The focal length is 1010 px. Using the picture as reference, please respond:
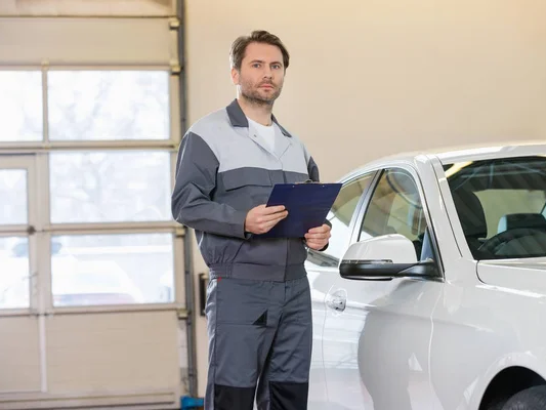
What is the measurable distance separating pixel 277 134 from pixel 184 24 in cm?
464

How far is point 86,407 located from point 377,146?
303 cm

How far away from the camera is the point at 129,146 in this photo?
7.91 metres

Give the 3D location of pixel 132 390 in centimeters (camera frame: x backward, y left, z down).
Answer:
(-780, 109, 143)

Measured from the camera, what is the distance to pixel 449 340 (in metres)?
2.91

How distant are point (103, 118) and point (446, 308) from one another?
5350 millimetres

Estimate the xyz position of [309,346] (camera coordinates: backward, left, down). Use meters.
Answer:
(-3.29, -0.12, 0.46)

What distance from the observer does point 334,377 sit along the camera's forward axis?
3768 millimetres

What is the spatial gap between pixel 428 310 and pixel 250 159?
75 centimetres

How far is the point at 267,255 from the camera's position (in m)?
3.18

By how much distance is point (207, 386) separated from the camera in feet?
10.5

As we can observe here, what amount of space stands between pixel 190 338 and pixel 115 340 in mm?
579

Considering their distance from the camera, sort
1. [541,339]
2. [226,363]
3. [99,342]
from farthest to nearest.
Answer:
[99,342] → [226,363] → [541,339]

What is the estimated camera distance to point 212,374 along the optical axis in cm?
317

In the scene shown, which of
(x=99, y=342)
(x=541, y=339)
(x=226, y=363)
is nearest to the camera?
(x=541, y=339)

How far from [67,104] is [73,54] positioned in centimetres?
38

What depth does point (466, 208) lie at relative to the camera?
10.9 ft

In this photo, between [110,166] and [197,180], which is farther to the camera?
[110,166]

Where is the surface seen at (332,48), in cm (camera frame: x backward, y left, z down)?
(-794, -47, -123)

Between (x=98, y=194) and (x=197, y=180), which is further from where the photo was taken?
(x=98, y=194)

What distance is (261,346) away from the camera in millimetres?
3174

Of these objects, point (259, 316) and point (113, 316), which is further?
point (113, 316)

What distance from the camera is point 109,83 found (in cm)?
792
